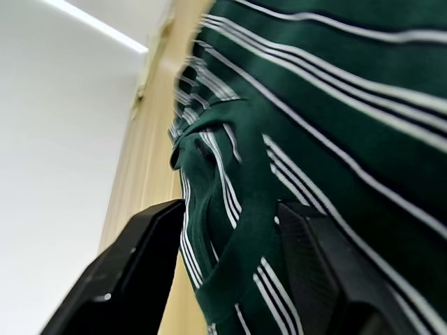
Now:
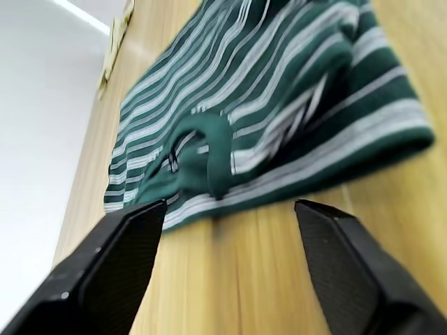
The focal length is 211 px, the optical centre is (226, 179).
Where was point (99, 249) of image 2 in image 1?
on the gripper
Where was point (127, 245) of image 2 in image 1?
on the gripper
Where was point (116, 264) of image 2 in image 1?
on the gripper
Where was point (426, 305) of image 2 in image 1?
on the gripper
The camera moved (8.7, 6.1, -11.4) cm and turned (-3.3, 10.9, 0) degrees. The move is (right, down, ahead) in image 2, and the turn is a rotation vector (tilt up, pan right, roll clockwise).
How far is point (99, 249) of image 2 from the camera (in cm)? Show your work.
Same point in image 1: it moves with the camera, so can't triangulate
Depth by eye ≈ 5.8 cm
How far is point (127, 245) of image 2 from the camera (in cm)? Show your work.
Same point in image 1: it moves with the camera, so can't triangulate
Depth by eye ≈ 6.7 cm
